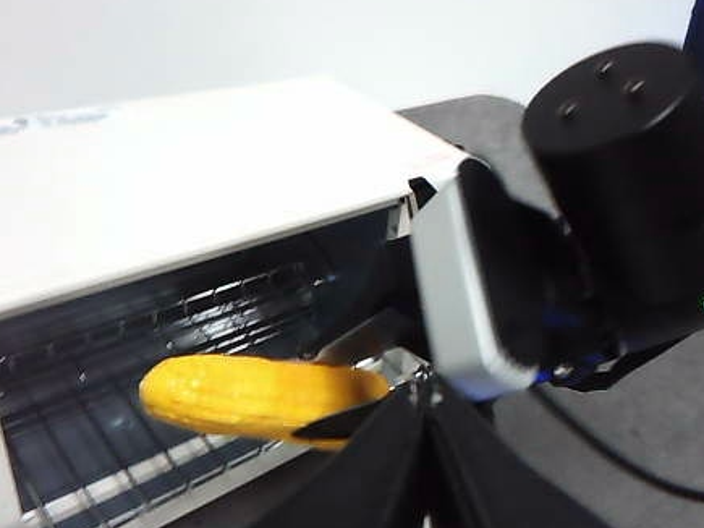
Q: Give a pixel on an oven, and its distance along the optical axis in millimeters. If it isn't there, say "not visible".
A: (x=139, y=185), 432 mm
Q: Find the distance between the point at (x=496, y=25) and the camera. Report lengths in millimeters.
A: 1146 mm
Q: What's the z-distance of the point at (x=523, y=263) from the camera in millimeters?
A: 253 mm
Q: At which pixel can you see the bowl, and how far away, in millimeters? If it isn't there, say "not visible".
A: not visible
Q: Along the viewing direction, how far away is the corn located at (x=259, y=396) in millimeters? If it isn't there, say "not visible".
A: 281 mm
